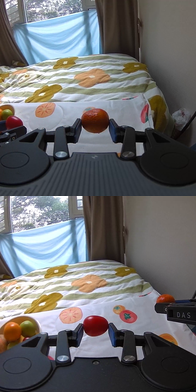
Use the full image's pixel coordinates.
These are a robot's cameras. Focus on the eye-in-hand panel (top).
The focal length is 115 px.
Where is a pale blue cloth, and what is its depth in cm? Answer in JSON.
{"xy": [58, 36], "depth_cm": 142.3}
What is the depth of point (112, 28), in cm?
122.2
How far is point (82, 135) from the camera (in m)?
0.301
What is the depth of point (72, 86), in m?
0.829
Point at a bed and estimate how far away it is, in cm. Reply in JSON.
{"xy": [77, 85], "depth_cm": 83.0}
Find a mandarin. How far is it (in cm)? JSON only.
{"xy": [95, 120], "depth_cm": 12.7}
